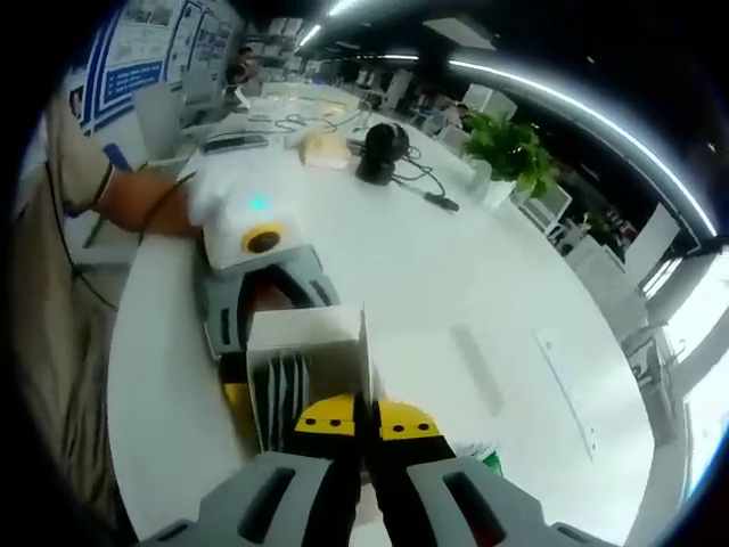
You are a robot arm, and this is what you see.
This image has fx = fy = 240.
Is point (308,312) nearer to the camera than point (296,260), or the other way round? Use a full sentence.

Comparing point (296,260) with point (308,312), the nearer to the camera is point (308,312).

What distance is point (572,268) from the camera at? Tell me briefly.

Point (572,268) has a depth from the camera of 77.8 centimetres.

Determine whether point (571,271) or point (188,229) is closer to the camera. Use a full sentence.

Out of point (571,271) and point (188,229), closest to the camera is point (188,229).

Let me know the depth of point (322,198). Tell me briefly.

The depth at point (322,198) is 38.9 centimetres.

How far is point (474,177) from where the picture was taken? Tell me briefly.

Point (474,177) sits 71.7 centimetres from the camera.

